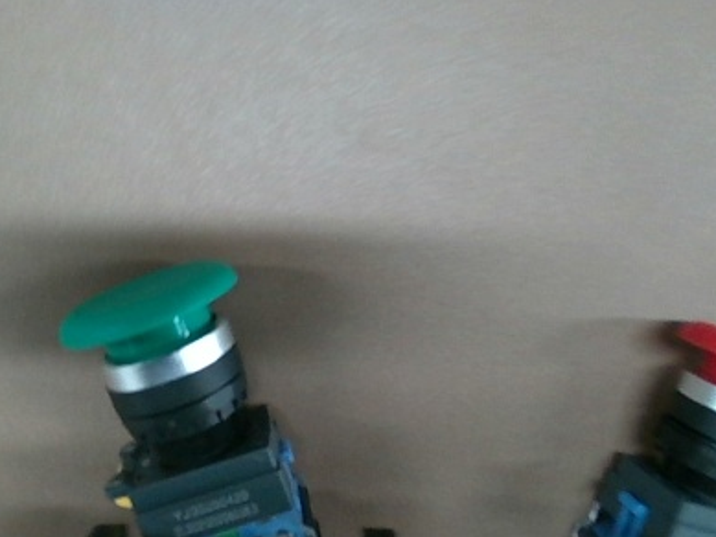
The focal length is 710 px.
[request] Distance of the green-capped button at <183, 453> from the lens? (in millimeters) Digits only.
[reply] 145
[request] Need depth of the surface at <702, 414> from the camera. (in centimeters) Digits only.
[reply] 17.1
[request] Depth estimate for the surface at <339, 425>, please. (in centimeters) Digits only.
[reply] 17.9
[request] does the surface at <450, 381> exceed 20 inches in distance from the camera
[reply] no
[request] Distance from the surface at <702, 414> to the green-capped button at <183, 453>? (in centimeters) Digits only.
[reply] 12.0
